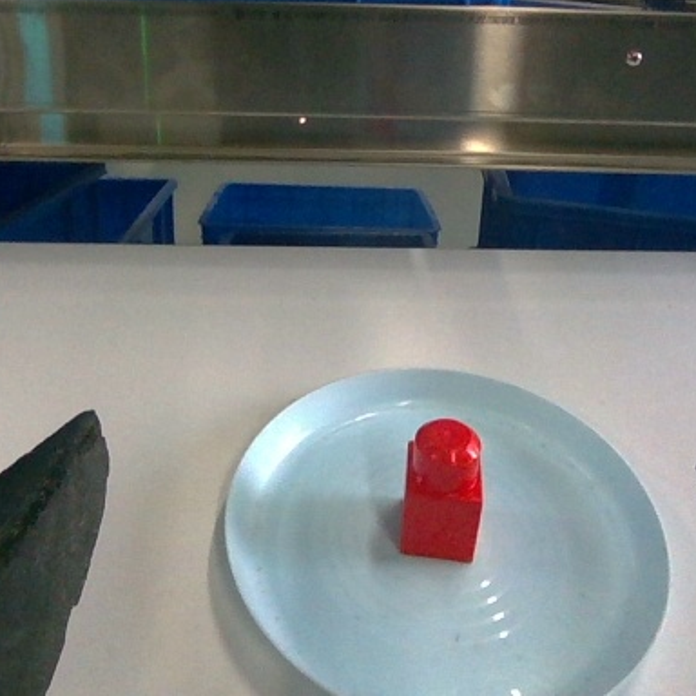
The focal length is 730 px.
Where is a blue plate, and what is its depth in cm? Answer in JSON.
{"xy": [564, 553], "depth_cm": 30.7}
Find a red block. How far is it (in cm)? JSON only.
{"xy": [443, 490], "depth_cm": 29.0}
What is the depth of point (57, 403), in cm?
39.2
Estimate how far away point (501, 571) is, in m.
0.30
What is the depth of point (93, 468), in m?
0.09
